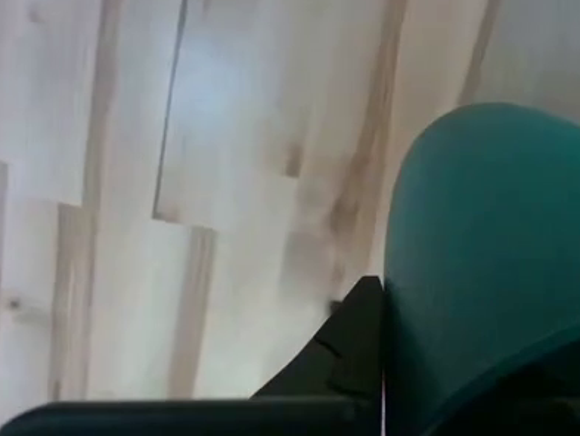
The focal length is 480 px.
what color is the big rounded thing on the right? Teal, a dark blue-green
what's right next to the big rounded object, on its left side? A black angular part is right next to it on the left.
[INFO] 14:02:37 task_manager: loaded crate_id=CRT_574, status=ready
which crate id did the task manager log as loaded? The logged crate id is CRT_574.
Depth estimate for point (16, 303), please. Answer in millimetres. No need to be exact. 337
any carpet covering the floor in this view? No, the floor in view has no carpet on it.
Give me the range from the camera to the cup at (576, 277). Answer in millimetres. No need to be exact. 61
